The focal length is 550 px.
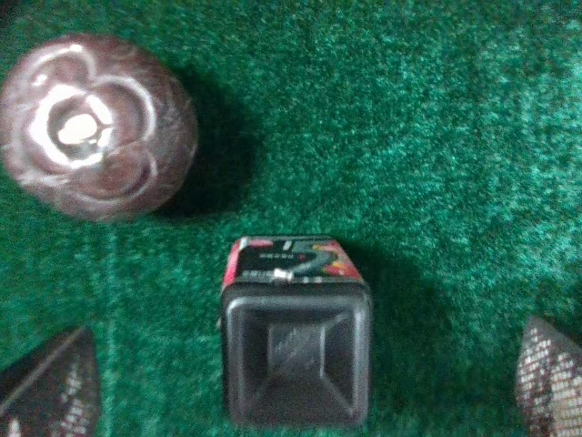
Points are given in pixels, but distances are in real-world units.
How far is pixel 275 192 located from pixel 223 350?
0.082m

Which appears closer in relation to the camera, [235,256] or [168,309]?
[235,256]

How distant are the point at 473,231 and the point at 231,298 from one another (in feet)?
0.384

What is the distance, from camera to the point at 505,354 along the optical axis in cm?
22.6

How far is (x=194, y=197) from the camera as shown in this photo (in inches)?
8.29

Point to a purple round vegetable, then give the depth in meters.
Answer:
[95, 123], 0.154 meters

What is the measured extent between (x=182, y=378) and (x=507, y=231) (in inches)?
5.61

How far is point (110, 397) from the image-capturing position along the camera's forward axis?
0.733 ft

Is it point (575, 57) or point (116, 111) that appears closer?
point (116, 111)

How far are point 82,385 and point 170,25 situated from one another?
0.139m

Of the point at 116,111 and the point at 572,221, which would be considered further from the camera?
the point at 572,221

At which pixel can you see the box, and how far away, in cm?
[297, 346], 14.2 cm

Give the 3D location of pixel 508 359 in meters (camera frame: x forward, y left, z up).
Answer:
(0.226, -0.090, -0.056)

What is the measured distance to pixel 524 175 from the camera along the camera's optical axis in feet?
0.701

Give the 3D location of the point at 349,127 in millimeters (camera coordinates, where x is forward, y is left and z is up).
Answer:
(208, -23, 36)

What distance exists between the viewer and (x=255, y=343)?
0.141 meters

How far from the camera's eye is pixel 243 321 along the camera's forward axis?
0.140 meters

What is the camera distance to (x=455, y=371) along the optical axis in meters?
0.227

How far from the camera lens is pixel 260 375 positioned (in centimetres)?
14.2
